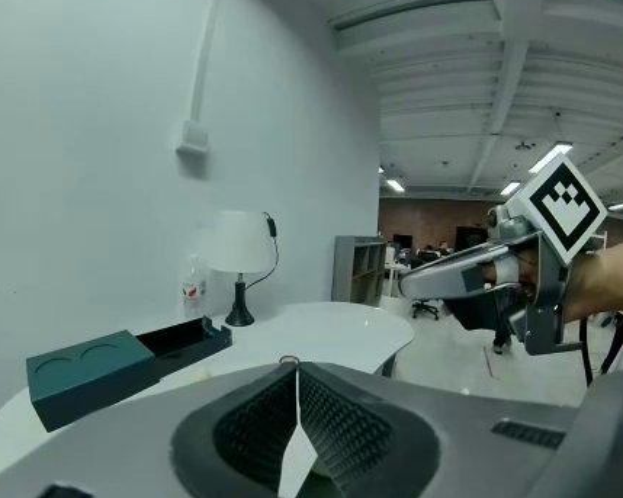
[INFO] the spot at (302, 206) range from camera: 110.0 centimetres
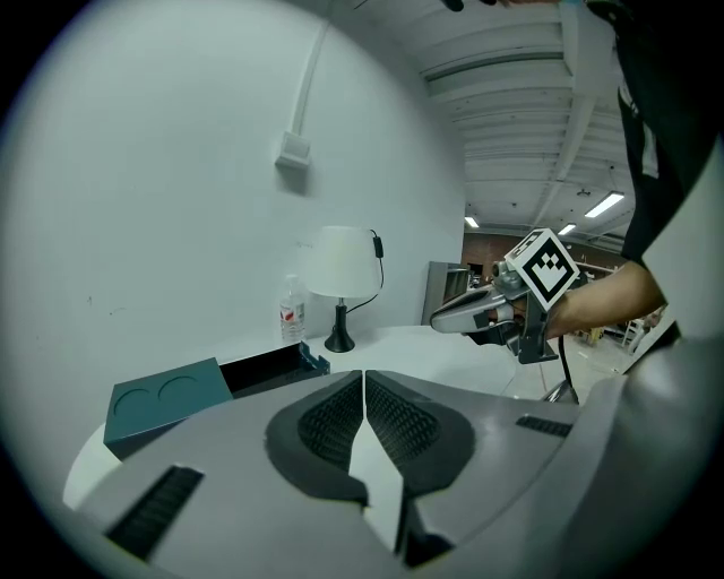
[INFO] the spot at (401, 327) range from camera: 71.9 centimetres
